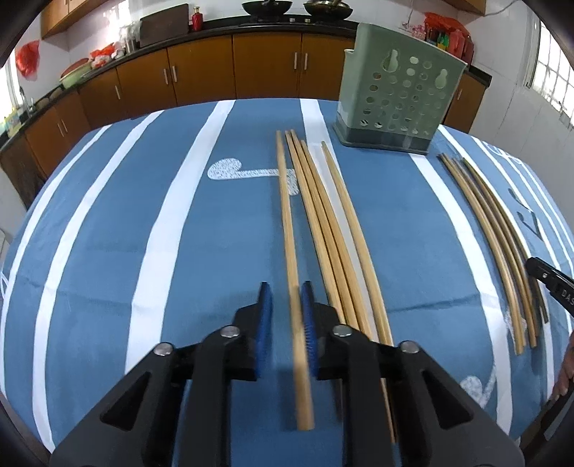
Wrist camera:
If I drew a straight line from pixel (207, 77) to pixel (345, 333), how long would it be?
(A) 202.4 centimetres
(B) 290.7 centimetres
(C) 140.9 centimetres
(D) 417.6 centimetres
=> (C)
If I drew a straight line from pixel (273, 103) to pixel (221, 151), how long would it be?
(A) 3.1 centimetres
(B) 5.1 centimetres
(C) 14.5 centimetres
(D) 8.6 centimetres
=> (C)
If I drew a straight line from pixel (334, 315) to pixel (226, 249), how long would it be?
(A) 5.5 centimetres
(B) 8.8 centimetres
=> (B)
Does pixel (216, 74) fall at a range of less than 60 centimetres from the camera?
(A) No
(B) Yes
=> (A)
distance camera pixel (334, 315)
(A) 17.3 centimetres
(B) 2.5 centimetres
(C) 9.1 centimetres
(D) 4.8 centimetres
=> (C)
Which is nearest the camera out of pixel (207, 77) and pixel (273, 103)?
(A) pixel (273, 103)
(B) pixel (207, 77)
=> (A)
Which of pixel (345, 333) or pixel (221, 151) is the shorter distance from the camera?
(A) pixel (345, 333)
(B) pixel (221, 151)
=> (A)
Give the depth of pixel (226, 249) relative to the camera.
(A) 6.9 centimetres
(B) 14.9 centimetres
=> (B)
